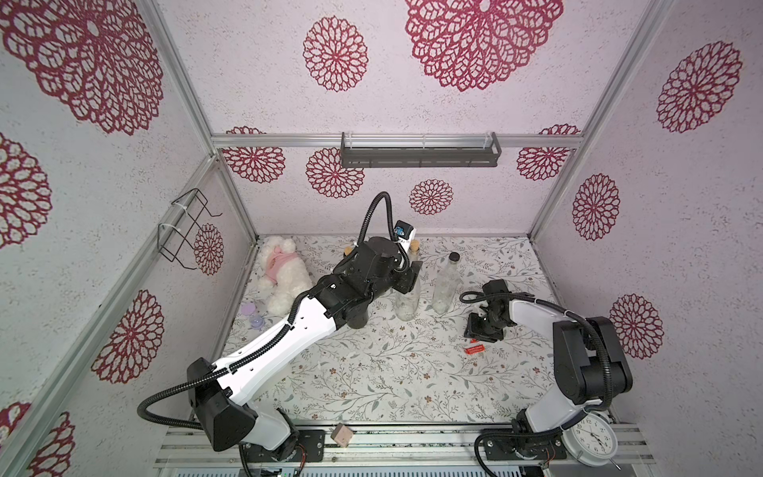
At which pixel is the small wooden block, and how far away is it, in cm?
(342, 435), 75.4 cm
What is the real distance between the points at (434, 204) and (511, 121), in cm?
38.0
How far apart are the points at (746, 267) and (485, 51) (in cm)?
73.1
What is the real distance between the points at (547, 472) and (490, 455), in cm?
13.7
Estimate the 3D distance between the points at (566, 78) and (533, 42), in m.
0.15
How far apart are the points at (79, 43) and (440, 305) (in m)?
1.07
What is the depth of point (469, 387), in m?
0.85
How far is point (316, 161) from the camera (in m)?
1.02
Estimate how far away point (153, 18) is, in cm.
70.1
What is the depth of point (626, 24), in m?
0.74
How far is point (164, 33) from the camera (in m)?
0.73
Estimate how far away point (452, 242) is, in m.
1.23
